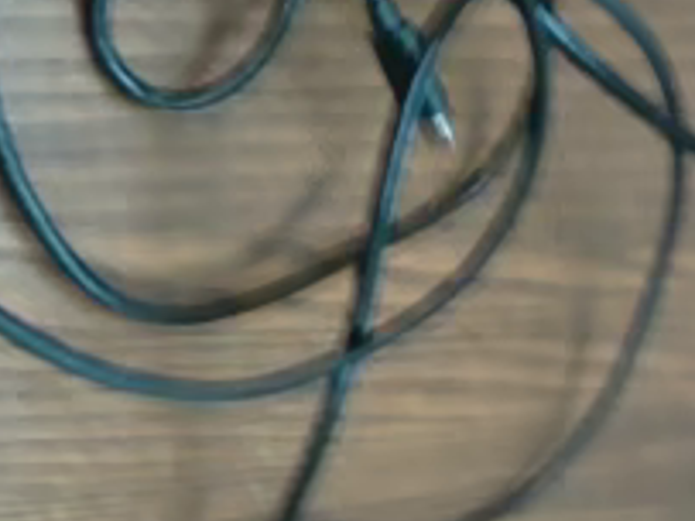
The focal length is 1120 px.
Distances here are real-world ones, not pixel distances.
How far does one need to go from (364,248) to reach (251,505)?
7.3cm

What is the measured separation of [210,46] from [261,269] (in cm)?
5.6

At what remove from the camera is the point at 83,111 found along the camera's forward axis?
23.2cm

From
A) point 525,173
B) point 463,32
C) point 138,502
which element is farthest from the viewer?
point 525,173

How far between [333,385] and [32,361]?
91 mm

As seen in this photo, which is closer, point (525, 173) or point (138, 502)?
point (138, 502)

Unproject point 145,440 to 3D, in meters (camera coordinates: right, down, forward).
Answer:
(-0.047, 0.042, 0.255)

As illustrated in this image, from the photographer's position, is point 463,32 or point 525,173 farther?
point 525,173

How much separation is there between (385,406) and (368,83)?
8.8cm

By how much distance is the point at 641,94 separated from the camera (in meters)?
0.372

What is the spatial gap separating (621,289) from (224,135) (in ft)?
0.570

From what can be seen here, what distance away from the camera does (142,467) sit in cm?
25.6

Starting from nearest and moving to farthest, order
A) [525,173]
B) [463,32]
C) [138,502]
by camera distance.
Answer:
[138,502]
[463,32]
[525,173]

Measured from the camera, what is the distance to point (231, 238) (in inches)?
10.43

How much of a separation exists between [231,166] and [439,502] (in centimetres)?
13.0

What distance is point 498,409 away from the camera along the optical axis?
34.7cm

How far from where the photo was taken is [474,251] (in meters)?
0.328

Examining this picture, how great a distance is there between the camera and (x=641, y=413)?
403 mm

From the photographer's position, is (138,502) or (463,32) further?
(463,32)

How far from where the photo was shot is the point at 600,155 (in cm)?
36.3

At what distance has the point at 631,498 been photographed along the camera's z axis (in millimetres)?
407

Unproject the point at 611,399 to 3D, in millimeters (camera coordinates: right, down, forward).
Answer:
(84, 46, 389)

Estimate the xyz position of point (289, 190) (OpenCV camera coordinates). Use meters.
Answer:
(-0.015, -0.017, 0.276)
